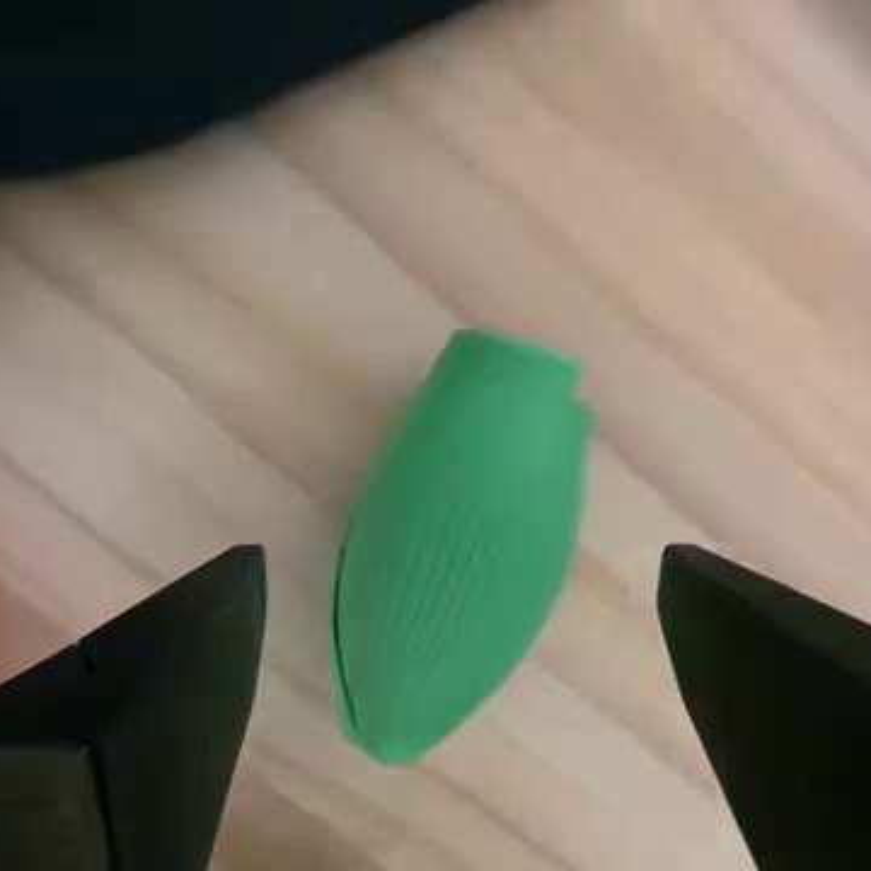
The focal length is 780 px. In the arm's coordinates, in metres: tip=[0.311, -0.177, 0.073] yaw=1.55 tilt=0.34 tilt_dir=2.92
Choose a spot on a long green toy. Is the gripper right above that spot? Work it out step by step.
Long green toy: at (458, 577)
Going straight down, the gripper lands at: (446, 535)
Error right in the image ≈ 0.002 m
Error up in the image ≈ -0.007 m
Image right, in the arm's axes = (cos(yaw), sin(yaw)) = (cos(1.55), sin(1.55)) = (0.021, 1.000)
Image up, in the arm's axes = (-sin(yaw), cos(yaw)) = (-1.000, 0.021)
Move = error right * image right + error up * image up = 0.002 * (0.021, 1.000) + (-0.007) * (-1.000, 0.021) = (0.007, 0.002) m
Target = tip + move = (0.311, -0.177) + (0.007, 0.002) = (0.318, -0.175) m
Distance to move = sqrt(0.007^2 + 0.002^2) = 0.007 m
Lined up (within 0.02 m)? 0.007 < 0.02, so yes
